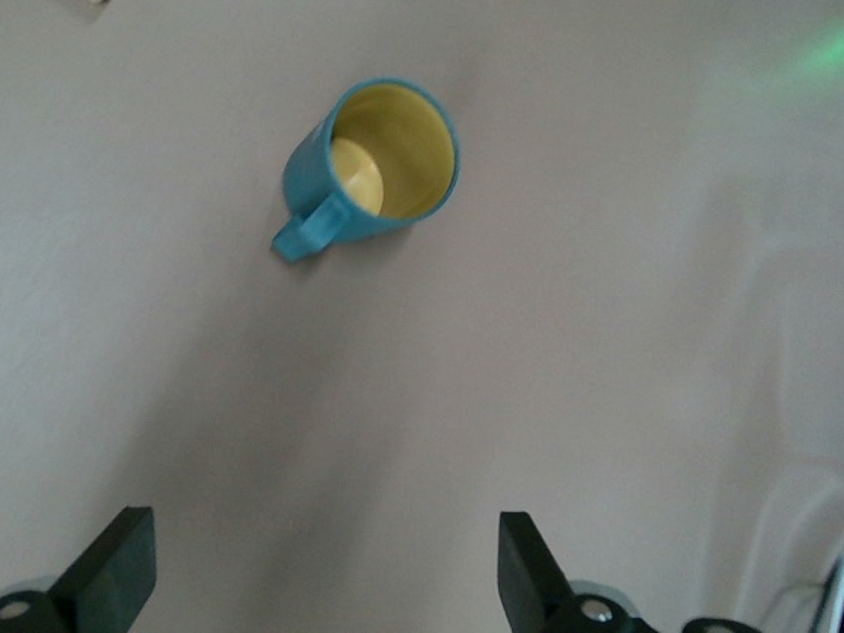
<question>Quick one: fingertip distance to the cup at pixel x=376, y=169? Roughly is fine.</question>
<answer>30 centimetres</answer>
